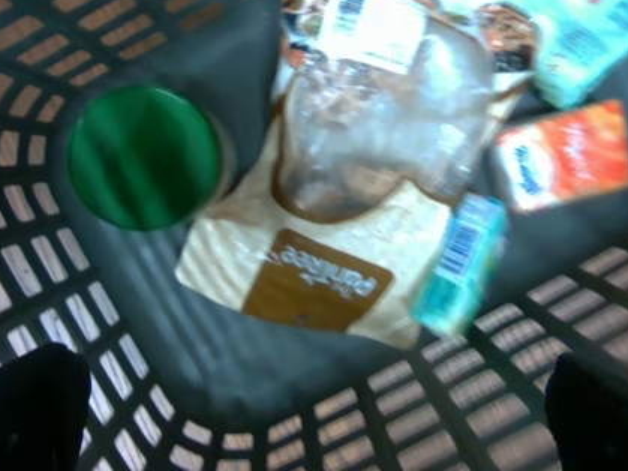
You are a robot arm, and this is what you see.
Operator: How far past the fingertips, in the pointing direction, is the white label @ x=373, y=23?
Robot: 196mm
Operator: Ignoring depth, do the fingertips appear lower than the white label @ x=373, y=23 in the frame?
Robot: yes
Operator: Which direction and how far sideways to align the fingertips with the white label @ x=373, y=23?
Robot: 31mm to the right
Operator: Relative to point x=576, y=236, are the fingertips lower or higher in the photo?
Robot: lower
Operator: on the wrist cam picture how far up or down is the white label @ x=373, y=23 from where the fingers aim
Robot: 45mm up
